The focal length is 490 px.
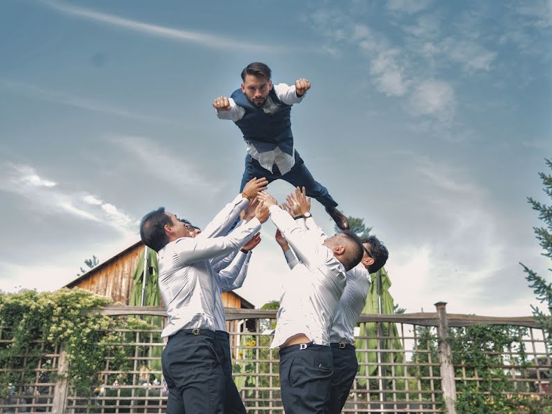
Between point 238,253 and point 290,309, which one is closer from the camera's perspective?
point 290,309

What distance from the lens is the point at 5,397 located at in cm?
712

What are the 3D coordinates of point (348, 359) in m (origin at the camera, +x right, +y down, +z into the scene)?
(0.50, 1.05, 3.33)

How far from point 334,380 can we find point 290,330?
82 centimetres

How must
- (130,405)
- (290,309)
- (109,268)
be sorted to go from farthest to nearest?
(109,268) > (130,405) > (290,309)

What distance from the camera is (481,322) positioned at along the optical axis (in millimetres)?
7622

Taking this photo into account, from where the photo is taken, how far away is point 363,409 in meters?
7.30

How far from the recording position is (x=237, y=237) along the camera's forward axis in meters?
2.96

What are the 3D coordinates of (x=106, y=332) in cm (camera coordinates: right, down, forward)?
(-255, 189, 736)

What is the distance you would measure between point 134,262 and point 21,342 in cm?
900

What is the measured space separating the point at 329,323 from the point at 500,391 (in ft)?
19.5

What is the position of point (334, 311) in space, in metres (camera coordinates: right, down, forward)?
(0.37, 0.65, 3.02)

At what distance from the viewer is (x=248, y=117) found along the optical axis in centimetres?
330

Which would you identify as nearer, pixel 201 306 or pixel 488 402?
pixel 201 306

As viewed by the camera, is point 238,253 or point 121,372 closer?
point 238,253

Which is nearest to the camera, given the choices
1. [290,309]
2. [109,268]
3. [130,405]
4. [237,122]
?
[290,309]

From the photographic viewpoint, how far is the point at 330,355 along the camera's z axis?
2676 millimetres

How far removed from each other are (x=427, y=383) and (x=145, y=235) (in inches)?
239

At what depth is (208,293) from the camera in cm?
298

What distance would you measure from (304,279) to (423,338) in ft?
18.1

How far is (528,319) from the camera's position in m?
7.61

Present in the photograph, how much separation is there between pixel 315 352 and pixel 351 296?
35.9 inches

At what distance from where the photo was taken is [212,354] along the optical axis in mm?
2740
